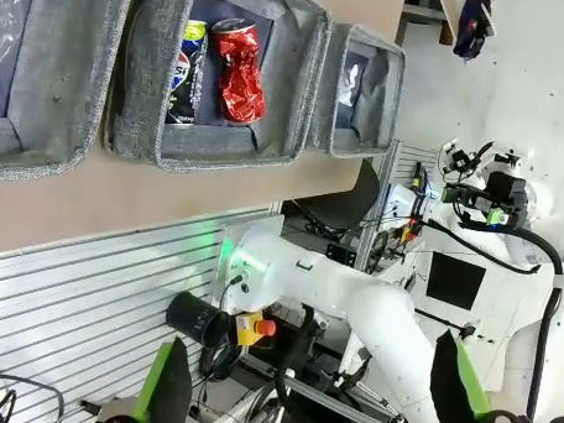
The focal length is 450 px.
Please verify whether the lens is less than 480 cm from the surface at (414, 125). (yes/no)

yes

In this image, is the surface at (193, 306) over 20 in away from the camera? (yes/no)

yes

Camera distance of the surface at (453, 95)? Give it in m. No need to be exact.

approximately 3.29 m

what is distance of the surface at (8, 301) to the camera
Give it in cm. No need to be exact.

approximately 52 cm

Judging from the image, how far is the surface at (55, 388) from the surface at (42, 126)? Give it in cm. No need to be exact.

approximately 49 cm

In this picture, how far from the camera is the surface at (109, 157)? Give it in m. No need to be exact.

approximately 0.44 m

